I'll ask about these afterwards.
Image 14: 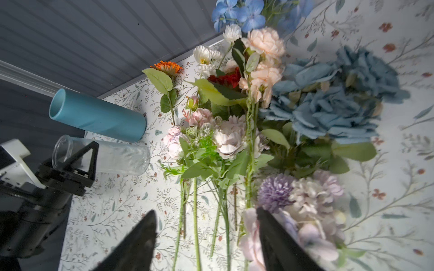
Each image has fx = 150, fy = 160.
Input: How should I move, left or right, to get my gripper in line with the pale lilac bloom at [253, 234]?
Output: Right
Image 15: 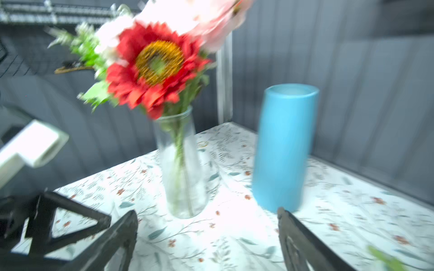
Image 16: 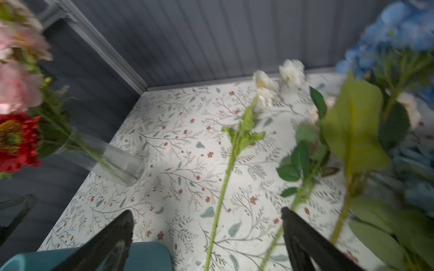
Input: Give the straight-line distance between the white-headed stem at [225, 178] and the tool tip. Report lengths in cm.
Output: 23.8 centimeters
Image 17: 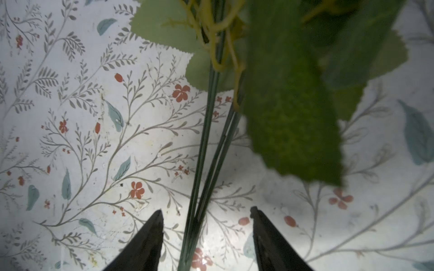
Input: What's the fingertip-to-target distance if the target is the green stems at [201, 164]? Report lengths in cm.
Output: 3.7 centimeters
